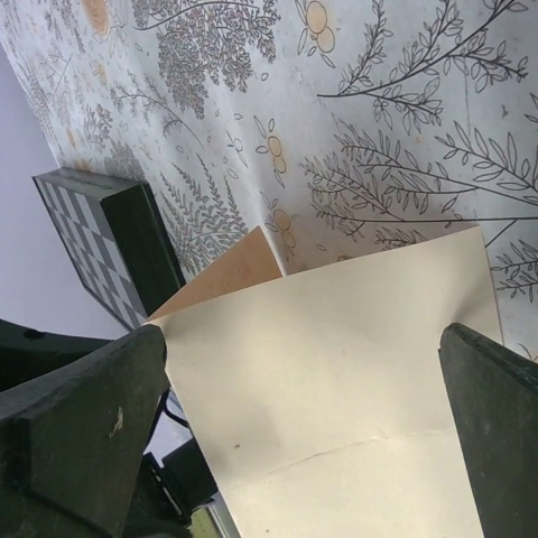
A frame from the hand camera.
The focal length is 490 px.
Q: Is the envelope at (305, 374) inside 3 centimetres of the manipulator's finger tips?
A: yes
